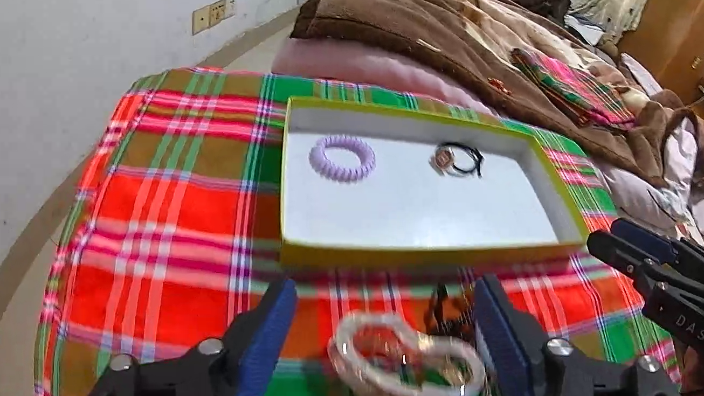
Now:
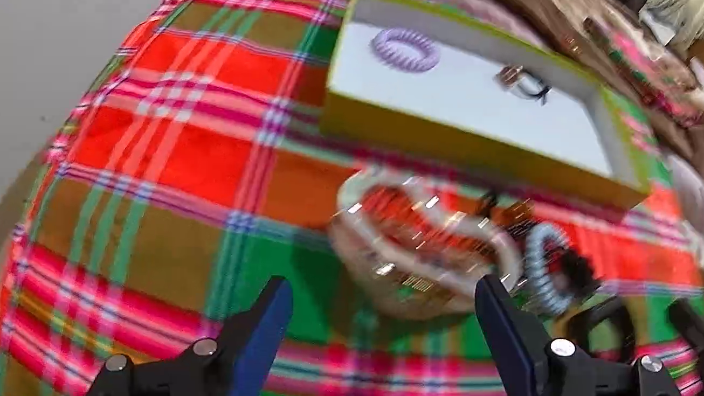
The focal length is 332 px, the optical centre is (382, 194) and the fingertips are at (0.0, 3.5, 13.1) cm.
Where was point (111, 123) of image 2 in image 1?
[94, 282]
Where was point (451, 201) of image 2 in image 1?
[405, 308]
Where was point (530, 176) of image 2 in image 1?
[474, 261]
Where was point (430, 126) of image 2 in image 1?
[380, 253]
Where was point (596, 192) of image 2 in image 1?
[538, 254]
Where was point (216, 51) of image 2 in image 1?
[171, 193]
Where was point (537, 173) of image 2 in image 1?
[480, 257]
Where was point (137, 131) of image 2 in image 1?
[121, 290]
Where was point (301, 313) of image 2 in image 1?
out of view
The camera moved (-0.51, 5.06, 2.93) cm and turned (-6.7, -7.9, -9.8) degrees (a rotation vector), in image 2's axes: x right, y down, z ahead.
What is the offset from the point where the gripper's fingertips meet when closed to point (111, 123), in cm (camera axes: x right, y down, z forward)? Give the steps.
In image 1: (94, 282)
Lens distortion: too large to triangulate
Estimated depth ≈ 14.7 cm
Right of the camera ≈ -16.3 cm
Down from the camera ≈ -4.3 cm
From the fingertips = (right, down, depth) − fingertips = (-16.3, -4.3, 14.7) − (0.0, 3.5, 13.1) = (-16.3, -7.8, 1.6) cm
Between the fingers? no
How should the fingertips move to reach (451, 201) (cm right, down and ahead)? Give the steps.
In image 1: (405, 308)
Lens distortion: small
Without the rotation = (405, 308) rotated by (6.7, 7.9, 9.8) degrees = (434, 274)
Disparity in y = 274 − 201 = 73 px
Pixels from centre = 274 − 194 = 80 px
Depth = (focal length × move down − pixels from centre × move ahead) ÷ disparity = (332 × 5.06 − 80 × 2.93) ÷ 73 = (1679.92 − 234.4) ÷ 73 = 1445.52 ÷ 73 = 19.8 cm
Right of the camera = (x − centre x) × depth ÷ focal length = (451 − 382) × 19.8 ÷ 332 = 4.1 cm
Down from the camera = (y − centre y) × depth ÷ focal length = (201 − 194) × 19.8 ÷ 332 = 0.4 cm
From the fingertips = (right, down, depth) − fingertips = (4.1, 0.4, 19.8) − (0.0, 3.5, 13.1) = (4.1, -3.1, 6.7) cm
Between the fingers? no
